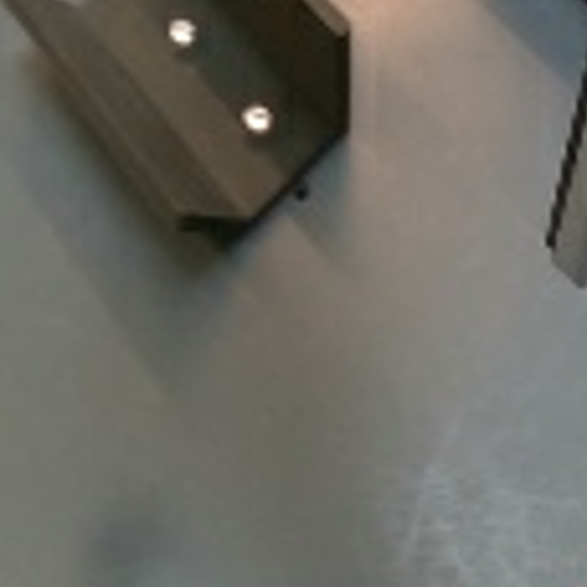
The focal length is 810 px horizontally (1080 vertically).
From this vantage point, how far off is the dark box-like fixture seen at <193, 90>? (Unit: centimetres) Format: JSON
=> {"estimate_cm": 34.3}
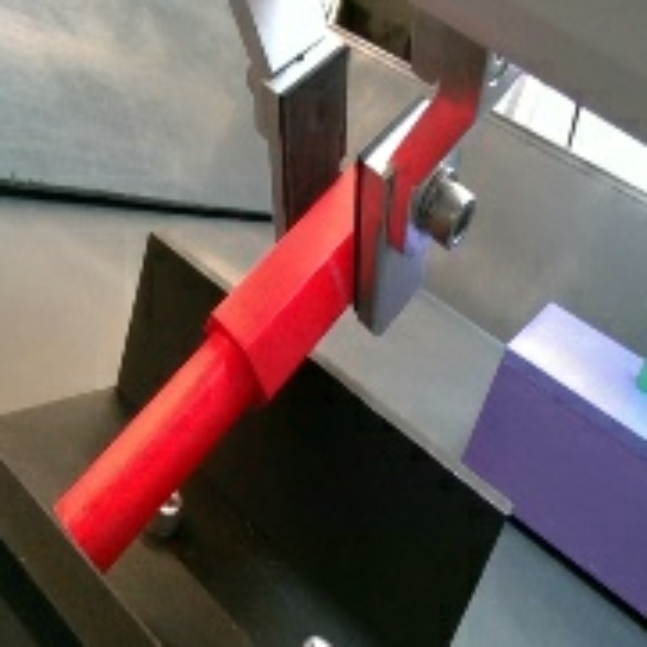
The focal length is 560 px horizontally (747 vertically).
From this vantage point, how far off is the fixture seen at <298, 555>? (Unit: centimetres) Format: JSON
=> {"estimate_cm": 15.1}
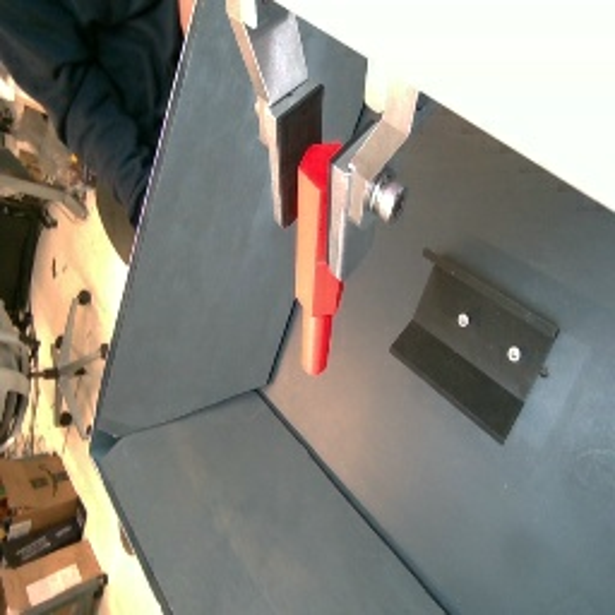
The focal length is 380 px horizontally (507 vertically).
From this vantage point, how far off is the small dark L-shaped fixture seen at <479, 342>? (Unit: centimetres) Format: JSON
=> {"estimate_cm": 36.2}
